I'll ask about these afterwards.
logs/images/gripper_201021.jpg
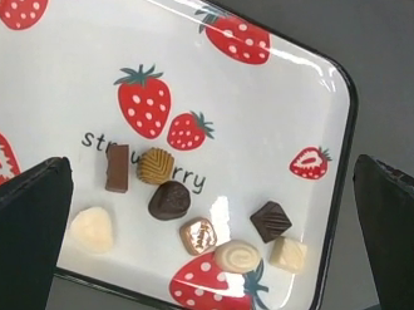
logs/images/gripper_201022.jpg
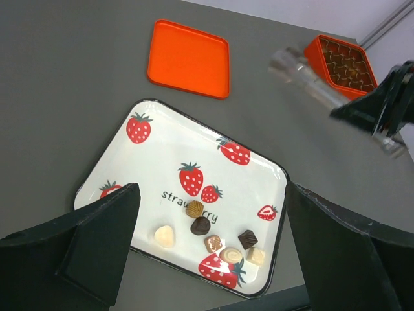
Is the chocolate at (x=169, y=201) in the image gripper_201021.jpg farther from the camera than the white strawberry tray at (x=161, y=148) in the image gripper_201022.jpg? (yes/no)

no

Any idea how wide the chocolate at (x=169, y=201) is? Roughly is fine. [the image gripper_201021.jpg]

0.03 m

